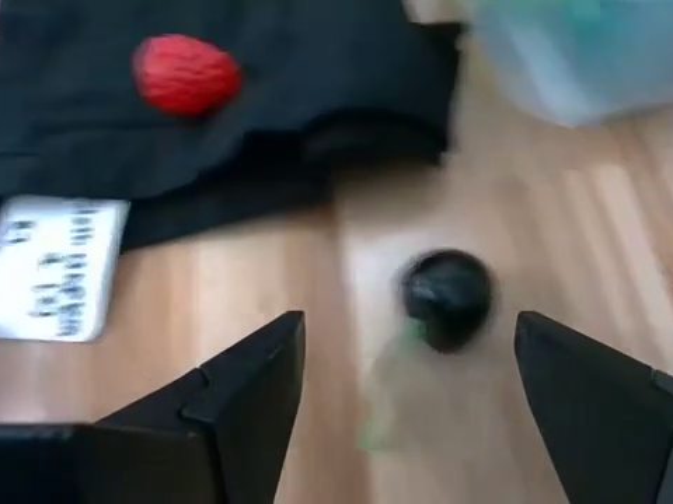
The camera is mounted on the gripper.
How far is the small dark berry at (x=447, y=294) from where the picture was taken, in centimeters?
10.8
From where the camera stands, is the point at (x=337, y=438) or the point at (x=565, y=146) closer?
point at (x=337, y=438)
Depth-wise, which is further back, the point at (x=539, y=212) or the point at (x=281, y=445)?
point at (x=539, y=212)
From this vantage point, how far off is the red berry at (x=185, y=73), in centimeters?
13.9
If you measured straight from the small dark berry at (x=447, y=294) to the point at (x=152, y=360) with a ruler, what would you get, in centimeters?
8.3
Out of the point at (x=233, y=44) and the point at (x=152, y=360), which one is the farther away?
point at (x=233, y=44)
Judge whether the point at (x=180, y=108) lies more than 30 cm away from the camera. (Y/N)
N
